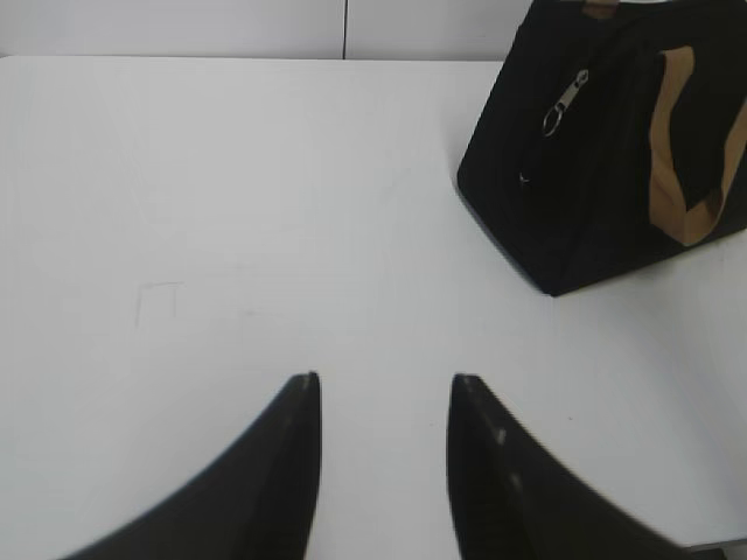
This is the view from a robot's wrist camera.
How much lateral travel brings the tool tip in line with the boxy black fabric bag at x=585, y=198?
Looks like 11.3 cm right.
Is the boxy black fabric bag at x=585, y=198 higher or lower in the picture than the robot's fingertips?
In the picture, the boxy black fabric bag at x=585, y=198 appears higher than the robot's fingertips.
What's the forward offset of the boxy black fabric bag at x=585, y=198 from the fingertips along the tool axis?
Roughly 21.4 cm.
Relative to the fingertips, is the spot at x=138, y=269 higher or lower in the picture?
In the picture, the spot at x=138, y=269 appears higher than the fingertips.
